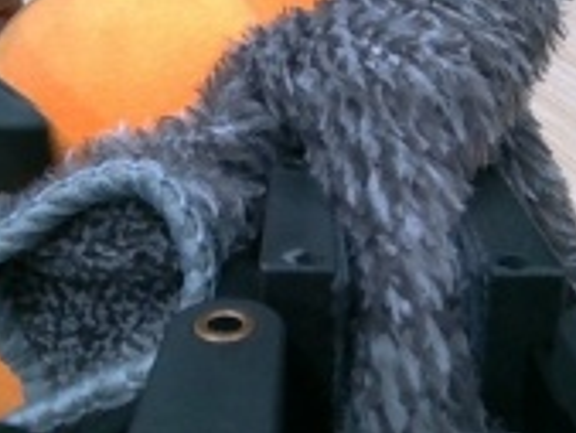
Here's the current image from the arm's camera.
1. What's the range from the camera to the spot at (567, 329) (cm)?
Looks like 7.1 cm.
2. What's the camera depth reading for the ball near (131, 15) (cm)?
Looks like 11.2 cm.
3. What's the depth of the spot at (49, 223) in this frame (cm)?
Around 8.5 cm.
4. Let me know the depth of the spot at (465, 73). Use cm.
The camera is 8.5 cm from the spot at (465, 73).
5. If I'm looking through this camera, how far away is the spot at (206, 18) (cm)?
Estimated at 10.8 cm.
6. Depth to the spot at (192, 18), please. Use cm.
It's roughly 10.8 cm from the lens.
7. Quick one: depth of the spot at (410, 342) (cm)?
Somewhere near 7.5 cm.
